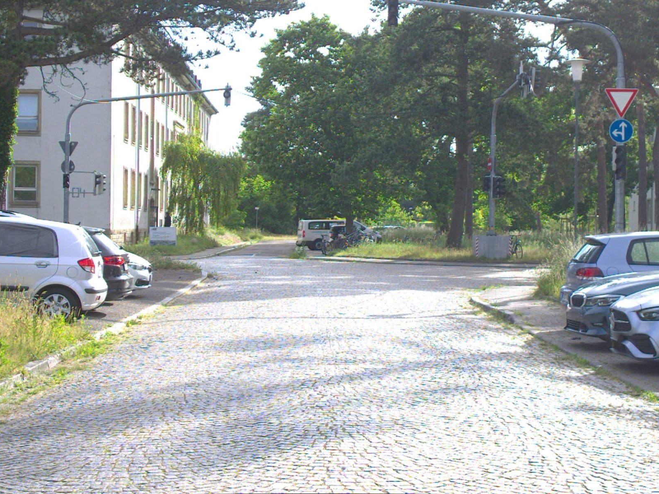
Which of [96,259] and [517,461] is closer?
[517,461]

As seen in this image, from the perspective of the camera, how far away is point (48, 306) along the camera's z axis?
17218mm

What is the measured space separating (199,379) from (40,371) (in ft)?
5.56

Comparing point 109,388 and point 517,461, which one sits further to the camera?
point 109,388

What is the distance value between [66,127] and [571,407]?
191 ft

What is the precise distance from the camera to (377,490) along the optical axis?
817cm

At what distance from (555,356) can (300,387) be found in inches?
234

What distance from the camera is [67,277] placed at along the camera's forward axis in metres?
19.5

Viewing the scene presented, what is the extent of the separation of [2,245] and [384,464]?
11.6 meters

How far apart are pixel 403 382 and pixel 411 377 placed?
1.61ft

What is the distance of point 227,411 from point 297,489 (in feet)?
10.6

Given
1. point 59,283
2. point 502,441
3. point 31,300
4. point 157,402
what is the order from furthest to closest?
1. point 59,283
2. point 31,300
3. point 157,402
4. point 502,441

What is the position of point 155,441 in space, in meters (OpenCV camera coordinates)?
(-1.24, 1.38, 10.03)

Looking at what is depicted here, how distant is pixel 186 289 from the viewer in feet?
108

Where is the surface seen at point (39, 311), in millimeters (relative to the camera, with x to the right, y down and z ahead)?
(-3581, 789, 17381)

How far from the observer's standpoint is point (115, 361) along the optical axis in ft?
53.8

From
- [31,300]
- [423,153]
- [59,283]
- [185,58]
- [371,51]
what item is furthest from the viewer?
[371,51]

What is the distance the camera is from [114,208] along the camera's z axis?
68496 mm

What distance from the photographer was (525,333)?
21.7 meters

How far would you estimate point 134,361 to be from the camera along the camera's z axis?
53.5 feet

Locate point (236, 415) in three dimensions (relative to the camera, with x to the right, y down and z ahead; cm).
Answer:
(-74, 133, 1117)

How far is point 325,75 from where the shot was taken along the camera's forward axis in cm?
7670

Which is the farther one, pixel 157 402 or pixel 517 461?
pixel 157 402
